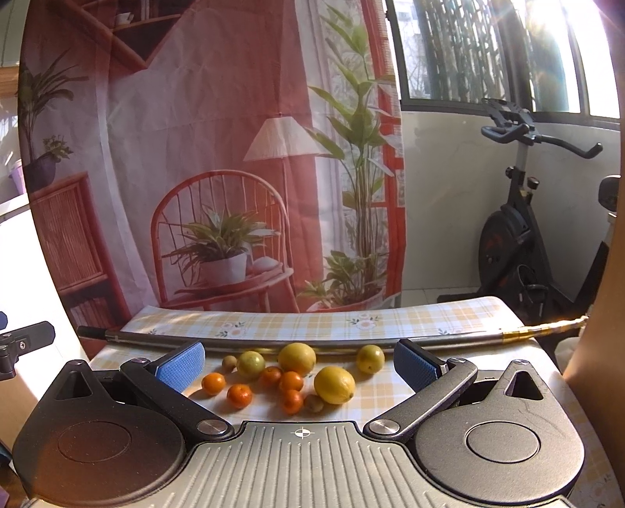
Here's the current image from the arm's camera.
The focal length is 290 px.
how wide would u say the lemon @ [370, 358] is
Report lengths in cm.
4.5

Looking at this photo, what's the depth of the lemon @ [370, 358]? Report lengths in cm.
43.2

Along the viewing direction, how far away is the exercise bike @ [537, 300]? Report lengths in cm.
63.6

